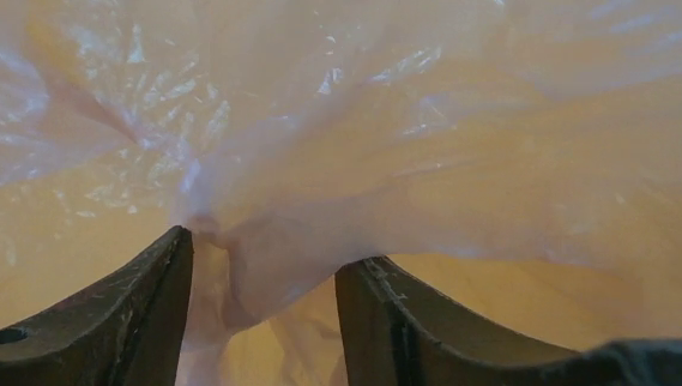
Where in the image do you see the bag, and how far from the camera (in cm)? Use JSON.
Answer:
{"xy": [271, 110], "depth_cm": 14.7}

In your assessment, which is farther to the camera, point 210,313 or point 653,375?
point 210,313

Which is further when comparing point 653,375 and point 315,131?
point 315,131

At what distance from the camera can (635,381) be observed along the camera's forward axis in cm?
3.5

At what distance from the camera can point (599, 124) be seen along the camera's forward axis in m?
0.163

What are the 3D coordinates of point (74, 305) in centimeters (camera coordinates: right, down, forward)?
(-4.5, 1.9, 8.4)

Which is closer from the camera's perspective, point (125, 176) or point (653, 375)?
point (653, 375)

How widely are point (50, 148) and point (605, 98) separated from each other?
16.6 cm

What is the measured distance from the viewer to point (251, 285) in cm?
15.2

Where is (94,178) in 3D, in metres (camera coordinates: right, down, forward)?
(-0.075, -0.004, 0.150)

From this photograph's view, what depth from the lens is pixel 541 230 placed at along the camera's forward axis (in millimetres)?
160

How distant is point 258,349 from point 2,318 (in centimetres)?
7.6

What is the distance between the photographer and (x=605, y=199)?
161 mm

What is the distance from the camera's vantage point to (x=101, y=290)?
9.1 centimetres

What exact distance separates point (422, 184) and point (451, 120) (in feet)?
0.066

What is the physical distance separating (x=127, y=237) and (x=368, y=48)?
9.0 cm

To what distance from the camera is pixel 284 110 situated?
147 millimetres

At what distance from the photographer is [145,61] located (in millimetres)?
143
